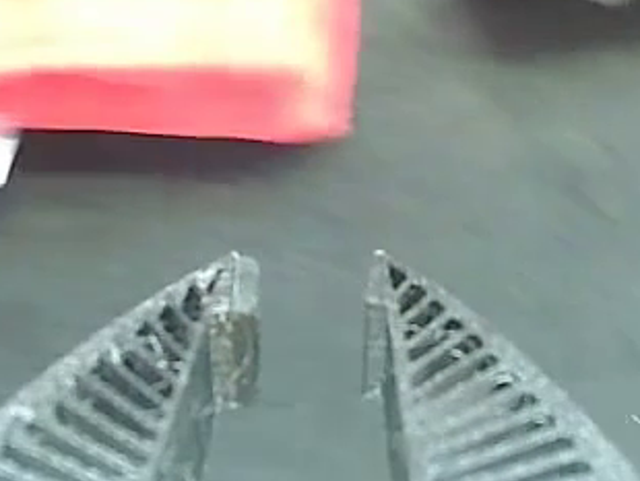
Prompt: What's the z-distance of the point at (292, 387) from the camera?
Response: About 19.8 cm

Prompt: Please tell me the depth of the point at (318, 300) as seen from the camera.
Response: About 19.9 cm

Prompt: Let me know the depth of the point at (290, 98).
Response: About 18.4 cm

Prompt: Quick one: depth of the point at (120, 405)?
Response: About 10.3 cm

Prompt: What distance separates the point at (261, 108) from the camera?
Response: About 18.6 cm

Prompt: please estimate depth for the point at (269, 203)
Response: About 19.9 cm

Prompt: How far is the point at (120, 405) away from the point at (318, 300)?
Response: About 9.9 cm

